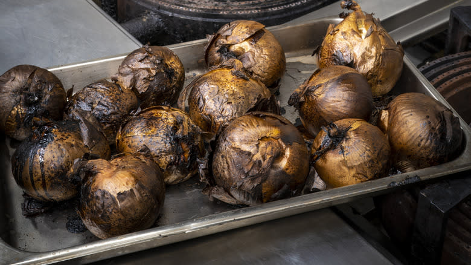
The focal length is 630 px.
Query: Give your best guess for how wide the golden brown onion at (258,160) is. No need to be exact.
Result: 10 cm
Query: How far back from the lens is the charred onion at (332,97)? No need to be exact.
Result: 64 cm
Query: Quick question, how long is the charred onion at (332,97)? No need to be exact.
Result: 8 cm
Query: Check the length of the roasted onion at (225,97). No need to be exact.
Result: 9 cm
